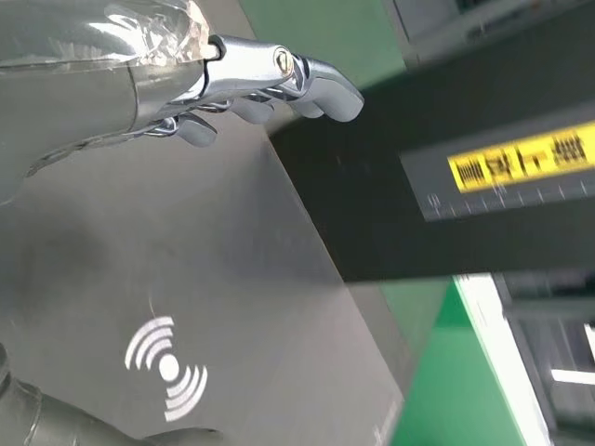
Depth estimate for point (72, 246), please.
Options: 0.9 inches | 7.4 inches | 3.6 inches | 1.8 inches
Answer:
7.4 inches
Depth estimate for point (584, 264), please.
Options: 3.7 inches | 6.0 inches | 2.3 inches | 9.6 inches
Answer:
9.6 inches
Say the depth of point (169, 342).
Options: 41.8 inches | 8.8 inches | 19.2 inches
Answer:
8.8 inches
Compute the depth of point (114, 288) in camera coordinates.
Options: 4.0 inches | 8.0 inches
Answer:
8.0 inches
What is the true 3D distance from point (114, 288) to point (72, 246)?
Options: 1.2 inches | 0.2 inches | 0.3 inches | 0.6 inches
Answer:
1.2 inches
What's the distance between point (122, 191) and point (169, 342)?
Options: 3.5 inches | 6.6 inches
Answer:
3.5 inches
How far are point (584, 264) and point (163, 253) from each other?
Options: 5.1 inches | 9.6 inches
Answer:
9.6 inches
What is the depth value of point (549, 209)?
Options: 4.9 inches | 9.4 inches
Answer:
9.4 inches
